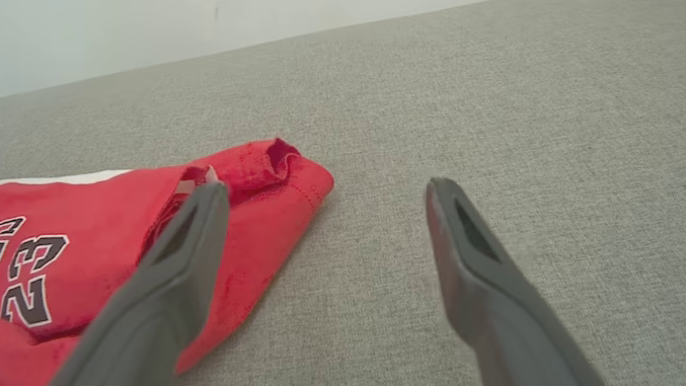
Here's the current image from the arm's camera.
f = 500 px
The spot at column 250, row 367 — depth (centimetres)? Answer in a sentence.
The camera is separated from the spot at column 250, row 367 by 19.8 centimetres.
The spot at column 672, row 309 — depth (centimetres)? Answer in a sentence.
The camera is separated from the spot at column 672, row 309 by 18.5 centimetres.
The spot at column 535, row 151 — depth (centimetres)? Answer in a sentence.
The camera is separated from the spot at column 535, row 151 by 25.8 centimetres.
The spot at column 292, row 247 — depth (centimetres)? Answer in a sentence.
The camera is separated from the spot at column 292, row 247 by 22.9 centimetres.
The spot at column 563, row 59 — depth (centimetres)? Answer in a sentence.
The camera is separated from the spot at column 563, row 59 by 33.2 centimetres.
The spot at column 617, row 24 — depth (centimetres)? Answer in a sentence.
The camera is separated from the spot at column 617, row 24 by 36.7 centimetres.
